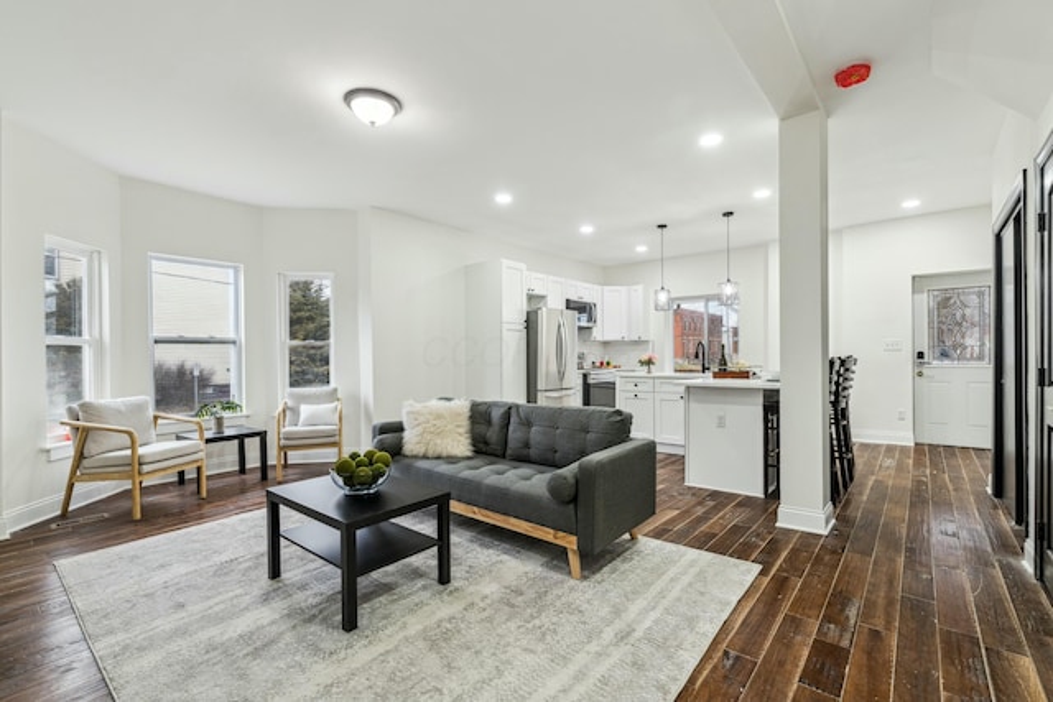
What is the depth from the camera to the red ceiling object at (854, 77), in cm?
277.1
